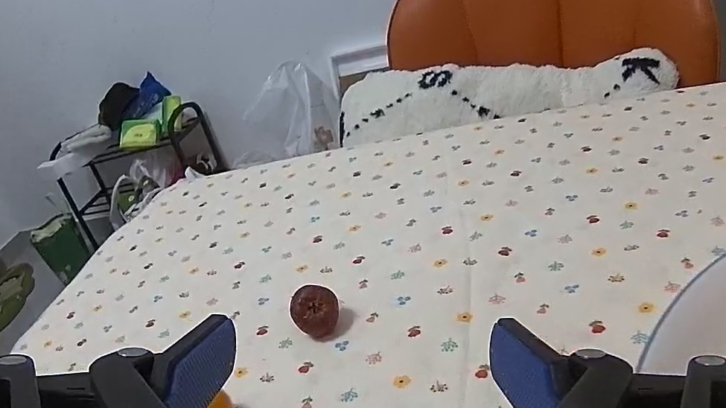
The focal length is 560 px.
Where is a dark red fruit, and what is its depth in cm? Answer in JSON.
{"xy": [313, 304], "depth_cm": 27.4}
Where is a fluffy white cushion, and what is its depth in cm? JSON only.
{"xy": [388, 105], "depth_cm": 73.5}
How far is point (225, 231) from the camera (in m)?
0.41
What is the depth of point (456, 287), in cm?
28.1
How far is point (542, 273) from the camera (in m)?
0.27
